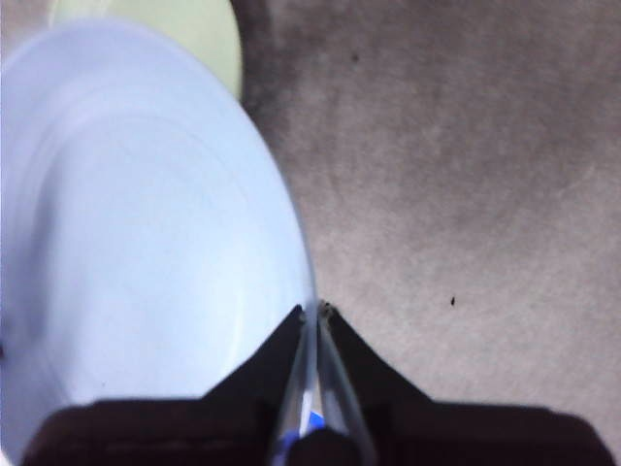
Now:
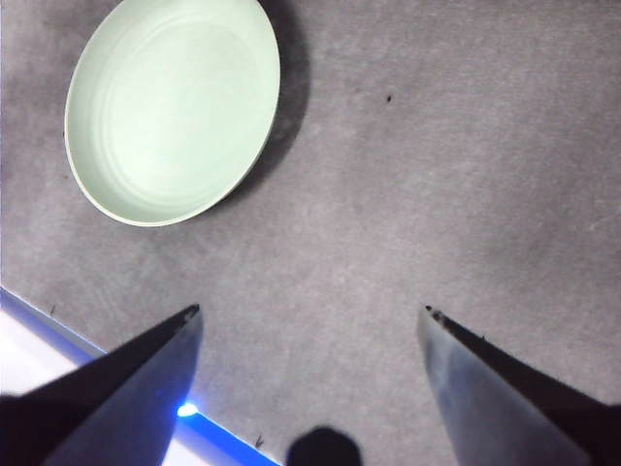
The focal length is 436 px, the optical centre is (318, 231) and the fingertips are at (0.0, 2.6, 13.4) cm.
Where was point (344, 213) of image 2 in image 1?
[321, 182]
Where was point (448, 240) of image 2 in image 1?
[419, 208]
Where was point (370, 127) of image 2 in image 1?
[339, 92]
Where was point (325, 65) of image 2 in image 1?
[288, 21]
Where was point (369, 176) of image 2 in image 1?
[342, 145]
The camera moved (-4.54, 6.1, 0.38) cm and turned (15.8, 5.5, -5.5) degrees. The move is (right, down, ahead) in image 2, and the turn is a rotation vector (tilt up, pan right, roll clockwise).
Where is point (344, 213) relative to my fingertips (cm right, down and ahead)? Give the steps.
Match in image 1: (321, 182)
Lens distortion: small
Corrected for the turn = (321, 182) rotated by (-15.8, -5.5, 5.5) degrees = (278, 302)
Shift in y = 302 − 213 = 89 px
Pixels from centre = 302 − 231 = 71 px
Depth = (focal length × move down − pixels from centre × move ahead) ÷ shift = (436 × 6.1 − 71 × 0.38) ÷ 89 = (2659.6 − 26.98) ÷ 89 = 2632.62 ÷ 89 = 29.6 cm
Right of the camera = (x − centre x) × depth ÷ focal length = (344 − 318) × 29.6 ÷ 436 = 1.8 cm
Down from the camera = (y − centre y) × depth ÷ focal length = (213 − 231) × 29.6 ÷ 436 = -1.2 cm
From the fingertips = (right, down, depth) − fingertips = (1.8, -1.2, 29.6) − (0.0, 2.6, 13.4) = (1.8, -3.8, 16.2) cm
Between the fingers? no
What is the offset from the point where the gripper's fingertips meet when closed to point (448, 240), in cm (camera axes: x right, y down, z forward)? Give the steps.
Match in image 1: (419, 208)
Lens distortion: small
Corrected for the turn = (419, 208) rotated by (-15.8, -5.5, 5.5) degrees = (374, 337)
Shift in y = 337 − 240 = 97 px
Pixels from centre = 337 − 231 = 106 px
Depth = (focal length × move down − pixels from centre × move ahead) ÷ shift = (436 × 6.1 − 106 × 0.38) ÷ 97 = (2659.6 − 40.28) ÷ 97 = 2619.32 ÷ 97 = 27.0 cm
Right of the camera = (x − centre x) × depth ÷ focal length = (448 − 318) × 27.0 ÷ 436 = 8.1 cm
Down from the camera = (y − centre y) × depth ÷ focal length = (240 − 231) × 27.0 ÷ 436 = 0.6 cm
From the fingertips = (right, down, depth) − fingertips = (8.1, 0.6, 27.0) − (0.0, 2.6, 13.4) = (8.1, -2.0, 13.6) cm
Between the fingers? no
